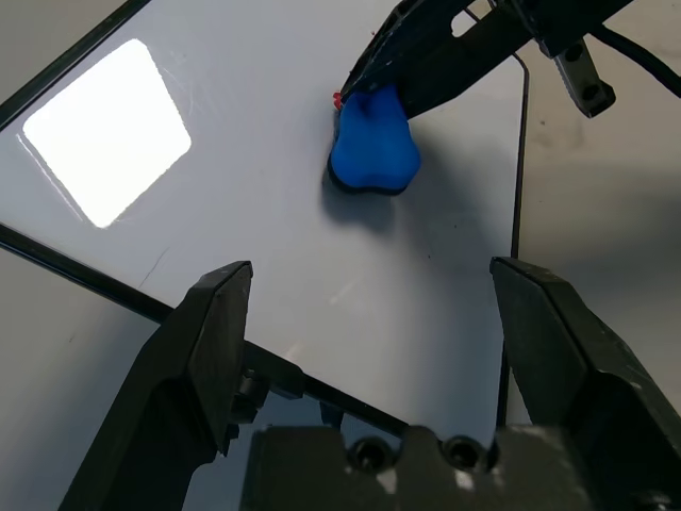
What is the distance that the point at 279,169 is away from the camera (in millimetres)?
91

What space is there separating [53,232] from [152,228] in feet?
0.046

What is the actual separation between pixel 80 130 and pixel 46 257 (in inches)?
0.91

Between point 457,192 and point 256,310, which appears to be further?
point 457,192

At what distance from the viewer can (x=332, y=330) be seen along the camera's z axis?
8.4 cm

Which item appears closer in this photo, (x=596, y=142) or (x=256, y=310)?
(x=256, y=310)

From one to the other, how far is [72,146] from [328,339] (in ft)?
0.182

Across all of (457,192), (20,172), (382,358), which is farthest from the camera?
(457,192)

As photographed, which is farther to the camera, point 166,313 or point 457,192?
point 457,192

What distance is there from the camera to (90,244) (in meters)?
0.065

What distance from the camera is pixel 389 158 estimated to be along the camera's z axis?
0.096m

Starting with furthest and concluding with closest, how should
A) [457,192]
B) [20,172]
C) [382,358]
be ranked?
1. [457,192]
2. [382,358]
3. [20,172]

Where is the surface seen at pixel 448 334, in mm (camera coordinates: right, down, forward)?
(26, 19, 102)

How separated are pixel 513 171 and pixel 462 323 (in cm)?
7.2

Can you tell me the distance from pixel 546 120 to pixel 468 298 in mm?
109

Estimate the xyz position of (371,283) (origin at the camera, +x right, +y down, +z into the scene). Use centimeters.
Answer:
(0.7, 0.6, 9.4)

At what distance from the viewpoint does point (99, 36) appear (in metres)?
0.078

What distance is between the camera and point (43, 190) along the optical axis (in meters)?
0.064

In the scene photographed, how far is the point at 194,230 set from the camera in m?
0.075

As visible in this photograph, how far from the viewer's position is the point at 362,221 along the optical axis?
0.099m

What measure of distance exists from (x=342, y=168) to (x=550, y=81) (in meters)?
0.150

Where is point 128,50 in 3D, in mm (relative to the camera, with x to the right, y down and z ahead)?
(-40, -40, 80)

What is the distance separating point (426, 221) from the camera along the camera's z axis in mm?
113
